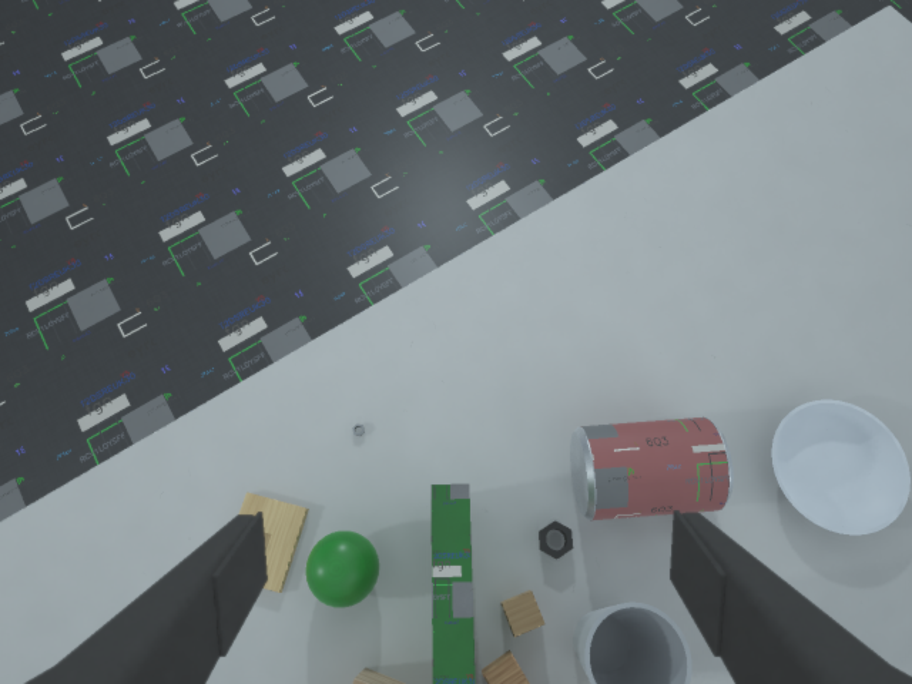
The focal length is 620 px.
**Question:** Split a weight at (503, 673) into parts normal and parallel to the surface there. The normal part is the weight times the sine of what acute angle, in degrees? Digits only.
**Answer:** 89

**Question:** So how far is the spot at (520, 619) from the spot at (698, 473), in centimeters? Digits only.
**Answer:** 17.4

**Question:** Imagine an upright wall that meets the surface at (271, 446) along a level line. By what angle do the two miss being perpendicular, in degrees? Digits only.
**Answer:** 0

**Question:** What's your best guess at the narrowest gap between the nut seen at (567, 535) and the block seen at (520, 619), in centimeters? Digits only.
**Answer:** 3.2

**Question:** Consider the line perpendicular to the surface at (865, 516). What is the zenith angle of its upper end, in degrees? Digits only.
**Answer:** 41

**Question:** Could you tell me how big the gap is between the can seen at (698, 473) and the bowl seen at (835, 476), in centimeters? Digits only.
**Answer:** 5.4

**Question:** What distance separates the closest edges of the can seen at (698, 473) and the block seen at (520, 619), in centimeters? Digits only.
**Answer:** 7.0

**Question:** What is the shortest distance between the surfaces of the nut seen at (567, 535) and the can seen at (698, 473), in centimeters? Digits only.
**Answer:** 1.6

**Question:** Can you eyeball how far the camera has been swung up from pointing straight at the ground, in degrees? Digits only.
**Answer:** 20

